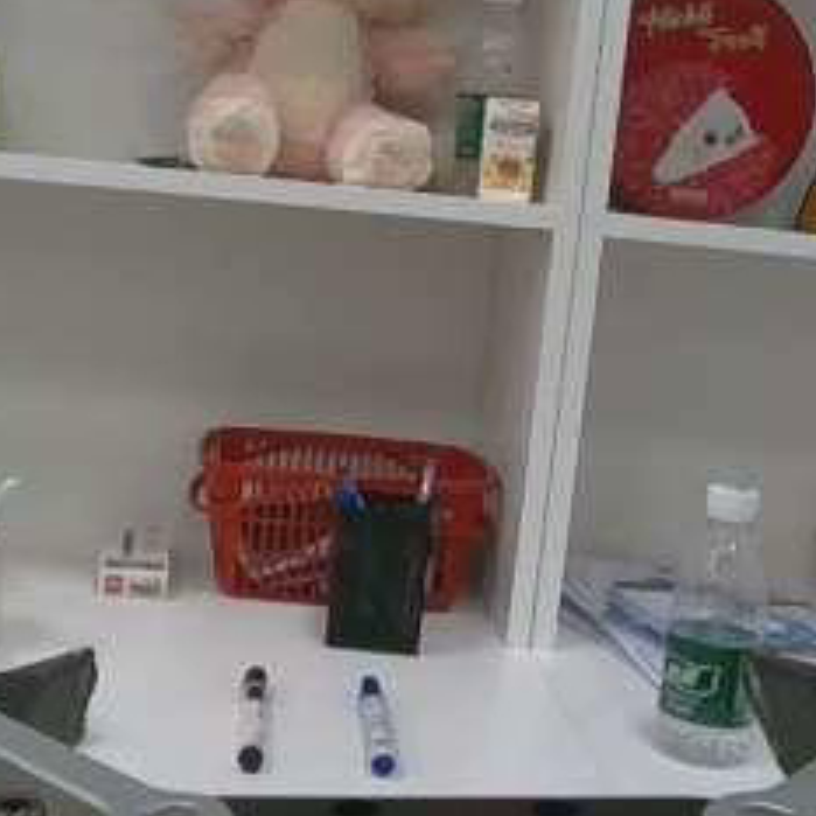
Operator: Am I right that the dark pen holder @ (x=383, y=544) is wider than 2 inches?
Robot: Yes
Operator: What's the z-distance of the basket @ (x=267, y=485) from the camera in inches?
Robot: The basket @ (x=267, y=485) sits about 44 inches away.
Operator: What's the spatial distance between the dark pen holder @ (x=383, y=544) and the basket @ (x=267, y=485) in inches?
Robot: About 5 inches apart.
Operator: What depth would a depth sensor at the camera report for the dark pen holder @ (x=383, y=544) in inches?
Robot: The dark pen holder @ (x=383, y=544) sits about 40 inches away.
